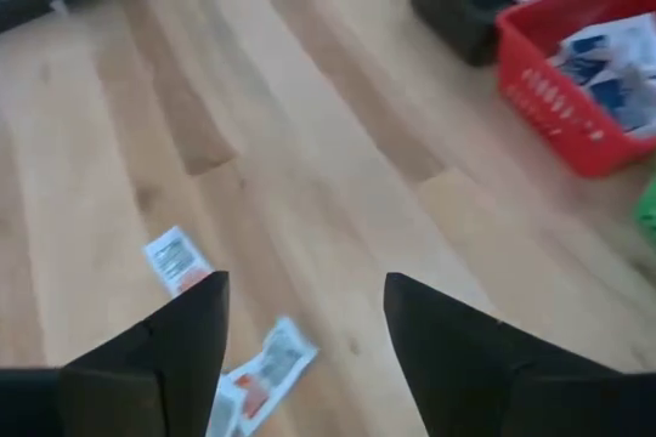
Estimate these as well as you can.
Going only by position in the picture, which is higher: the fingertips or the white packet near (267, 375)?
the fingertips
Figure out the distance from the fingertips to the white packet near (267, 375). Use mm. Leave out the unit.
135
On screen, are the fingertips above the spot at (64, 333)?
yes
